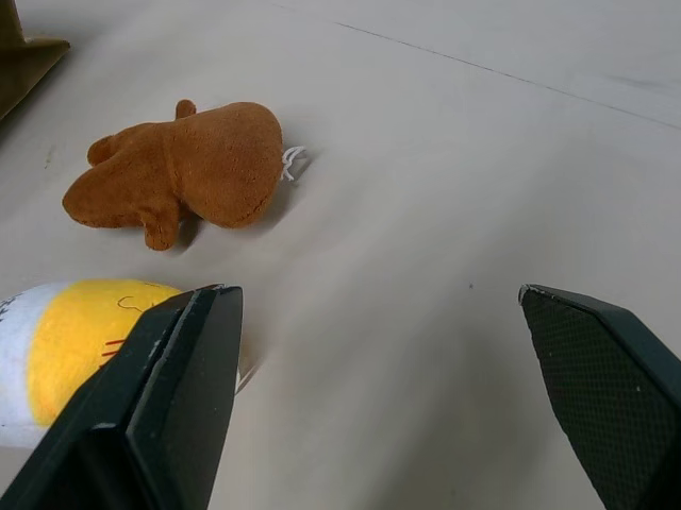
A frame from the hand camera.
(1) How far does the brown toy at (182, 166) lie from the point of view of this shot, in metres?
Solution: Estimated at 0.187 metres.
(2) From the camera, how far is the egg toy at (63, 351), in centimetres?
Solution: 13.5 centimetres or so.
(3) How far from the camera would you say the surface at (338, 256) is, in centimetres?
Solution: That's 19.8 centimetres.
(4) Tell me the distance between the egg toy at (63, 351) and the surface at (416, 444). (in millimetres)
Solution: That's roughly 122 millimetres.
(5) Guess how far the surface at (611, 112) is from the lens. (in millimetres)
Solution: 238 millimetres or so.
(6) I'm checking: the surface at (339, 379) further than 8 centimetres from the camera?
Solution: Yes.
